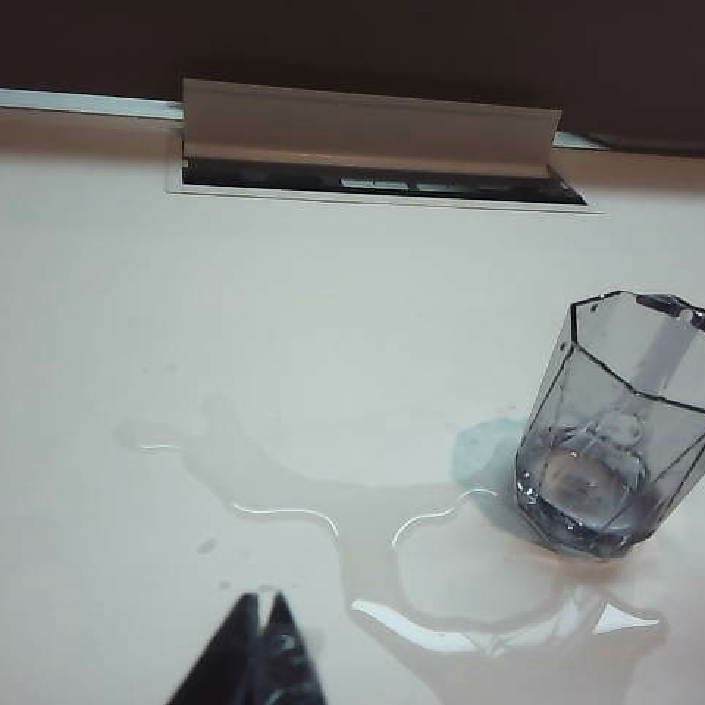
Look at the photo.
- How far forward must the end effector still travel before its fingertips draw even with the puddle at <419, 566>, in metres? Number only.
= 0.151
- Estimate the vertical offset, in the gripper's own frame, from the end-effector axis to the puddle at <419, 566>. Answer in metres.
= down by 0.148
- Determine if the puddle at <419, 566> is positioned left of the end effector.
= No.
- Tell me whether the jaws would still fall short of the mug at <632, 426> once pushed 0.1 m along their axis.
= Yes.
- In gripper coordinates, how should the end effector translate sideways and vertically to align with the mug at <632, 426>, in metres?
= right by 0.125; down by 0.070
